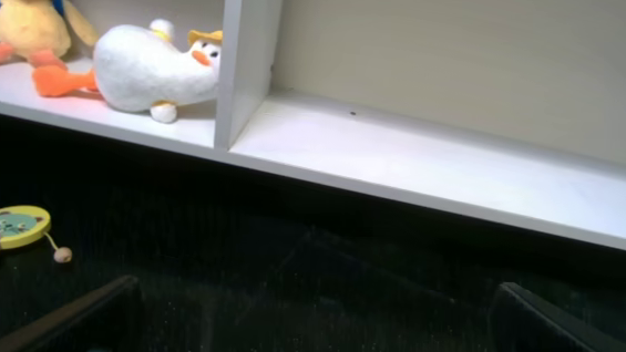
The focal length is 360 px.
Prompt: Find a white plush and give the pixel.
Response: x=149, y=71

